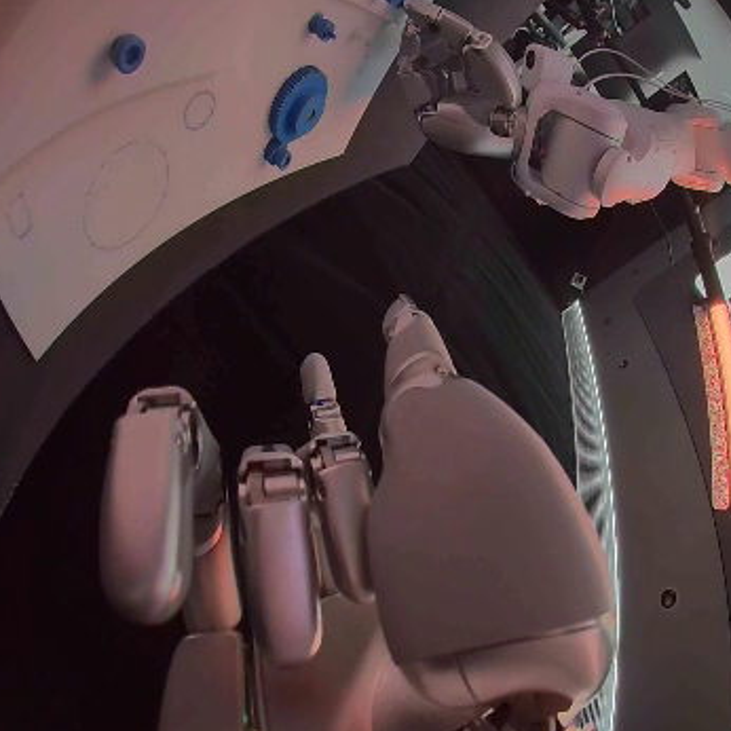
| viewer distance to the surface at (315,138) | 296mm |
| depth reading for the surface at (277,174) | 287mm |
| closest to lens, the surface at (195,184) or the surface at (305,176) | the surface at (195,184) |
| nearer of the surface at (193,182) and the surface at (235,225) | the surface at (193,182) |
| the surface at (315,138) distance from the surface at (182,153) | 177mm |
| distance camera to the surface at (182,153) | 159mm |
